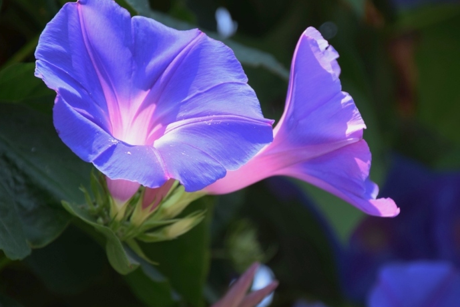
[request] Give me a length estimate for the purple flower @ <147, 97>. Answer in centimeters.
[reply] about 7.7 centimeters
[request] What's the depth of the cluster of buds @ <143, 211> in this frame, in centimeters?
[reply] about 31.9 centimeters
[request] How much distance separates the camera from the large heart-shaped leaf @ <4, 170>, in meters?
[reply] about 0.329 meters
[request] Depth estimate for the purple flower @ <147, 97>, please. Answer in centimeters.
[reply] about 30.5 centimeters
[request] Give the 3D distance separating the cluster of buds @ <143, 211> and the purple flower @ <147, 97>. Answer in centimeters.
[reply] about 4.1 centimeters
